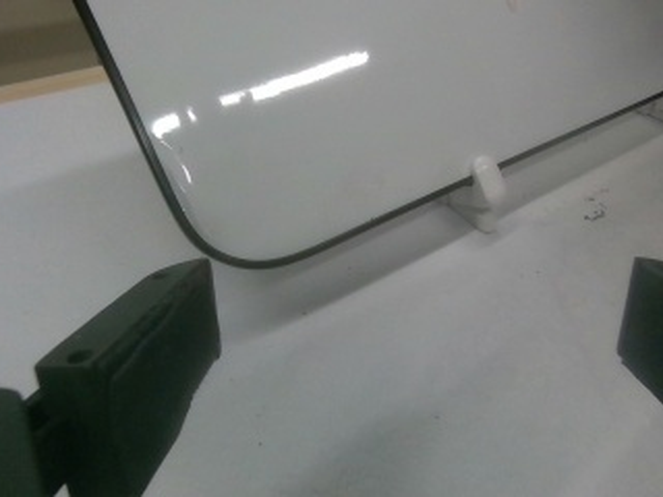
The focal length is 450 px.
nearer item, pixel (7, 216) vs the whiteboard at (400, 94): The whiteboard at (400, 94).
pixel (5, 59) depth from viewpoint: 43.2 in.
sensor-to-pixel (483, 216) distance: 7.8 in.
pixel (496, 46) z distance from camera: 7.7 in.
